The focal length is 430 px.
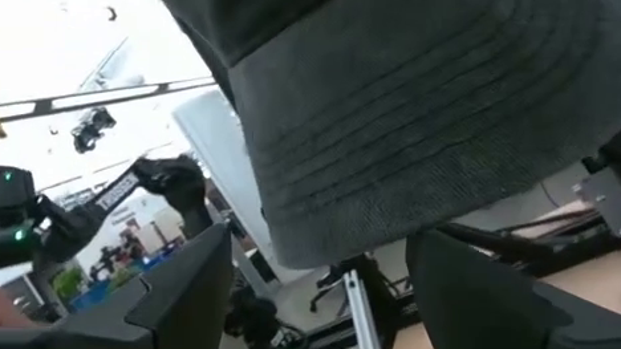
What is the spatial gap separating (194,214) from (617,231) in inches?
22.60

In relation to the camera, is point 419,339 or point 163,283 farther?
point 419,339

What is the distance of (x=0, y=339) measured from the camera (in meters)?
0.034

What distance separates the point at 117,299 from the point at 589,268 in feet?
1.840

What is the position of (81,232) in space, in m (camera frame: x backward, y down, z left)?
(-0.528, 0.074, 0.291)

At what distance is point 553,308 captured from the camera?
0.067 meters

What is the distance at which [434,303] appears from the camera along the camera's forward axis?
93 millimetres

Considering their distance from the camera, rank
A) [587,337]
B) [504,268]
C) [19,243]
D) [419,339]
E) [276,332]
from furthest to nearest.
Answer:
[276,332], [419,339], [19,243], [504,268], [587,337]

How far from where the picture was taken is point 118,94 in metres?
3.422

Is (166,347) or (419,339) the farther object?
(419,339)

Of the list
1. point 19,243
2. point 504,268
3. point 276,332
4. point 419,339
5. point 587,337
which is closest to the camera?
point 587,337

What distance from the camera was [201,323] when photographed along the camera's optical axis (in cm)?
7.8

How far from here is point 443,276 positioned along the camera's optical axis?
0.289 feet

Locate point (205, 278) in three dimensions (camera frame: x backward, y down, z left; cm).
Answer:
(-7.9, 1.9, 2.0)

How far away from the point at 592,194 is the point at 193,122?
3.983 metres

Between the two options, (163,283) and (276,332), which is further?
(276,332)

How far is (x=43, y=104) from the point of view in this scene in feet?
8.883

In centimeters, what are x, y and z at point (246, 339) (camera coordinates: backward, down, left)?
(-74.4, 28.4, 11.2)

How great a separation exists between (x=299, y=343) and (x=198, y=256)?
0.712 m

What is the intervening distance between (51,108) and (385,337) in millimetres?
2925

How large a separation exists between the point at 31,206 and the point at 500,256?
58.3cm

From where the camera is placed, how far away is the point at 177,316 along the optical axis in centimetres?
6.5

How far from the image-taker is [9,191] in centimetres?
47.6
